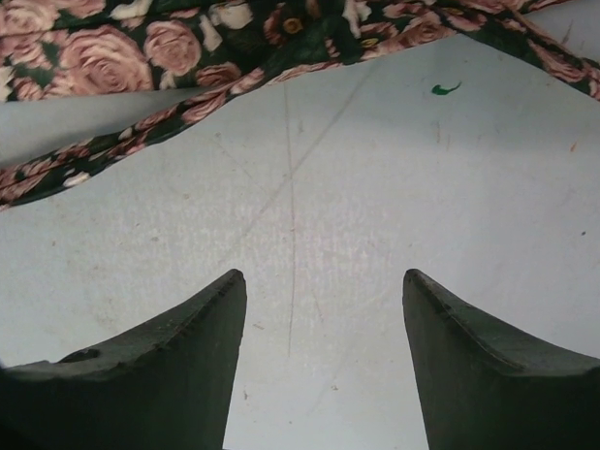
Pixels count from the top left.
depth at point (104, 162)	188 millimeters
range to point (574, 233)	192 millimeters
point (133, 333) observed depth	94 millimeters
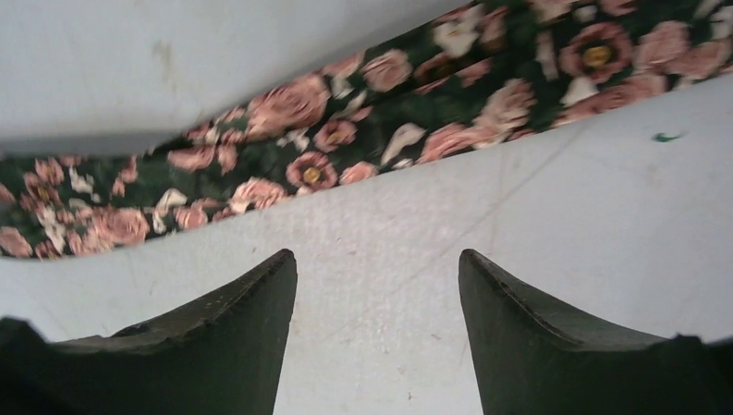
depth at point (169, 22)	191 millimeters
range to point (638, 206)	187 millimeters
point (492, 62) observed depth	159 millimeters
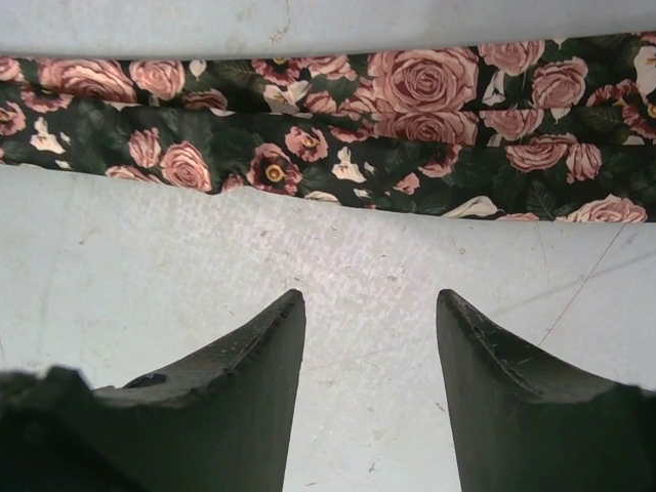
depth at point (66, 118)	185 millimeters
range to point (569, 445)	48 millimeters
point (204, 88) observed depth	177 millimeters
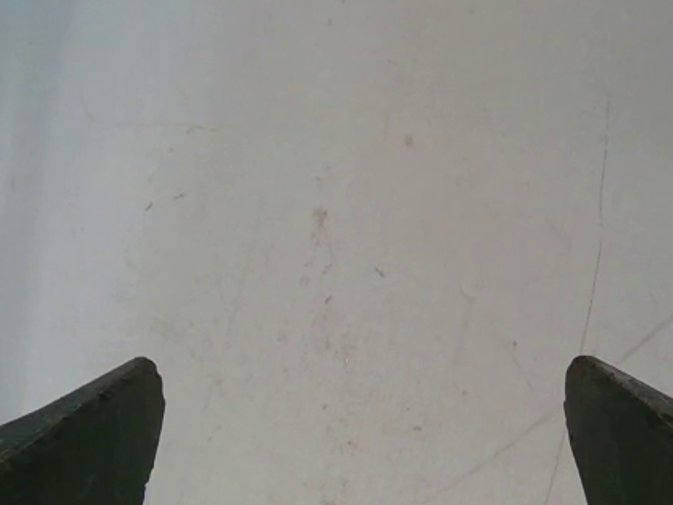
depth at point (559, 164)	347 millimeters
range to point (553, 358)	331 millimeters
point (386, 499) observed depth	366 millimeters
